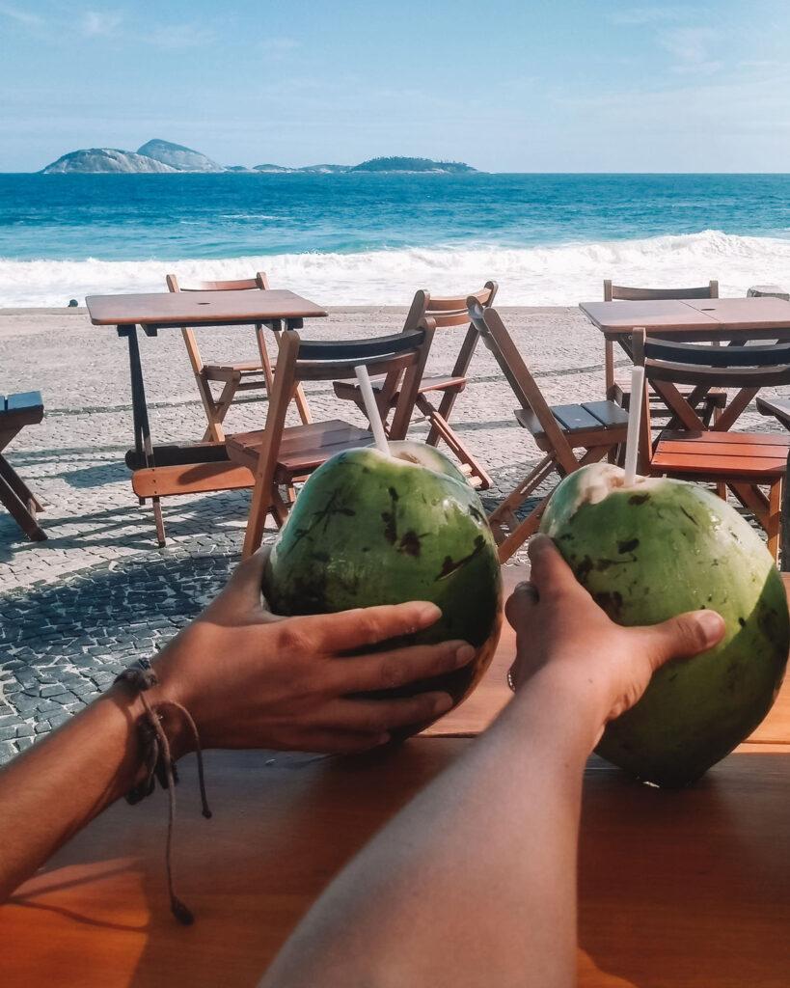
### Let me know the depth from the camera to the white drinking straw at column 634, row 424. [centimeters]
approximately 90.4 centimeters

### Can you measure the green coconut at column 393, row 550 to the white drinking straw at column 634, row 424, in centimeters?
approximately 18.3 centimeters

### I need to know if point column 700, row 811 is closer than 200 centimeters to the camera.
yes

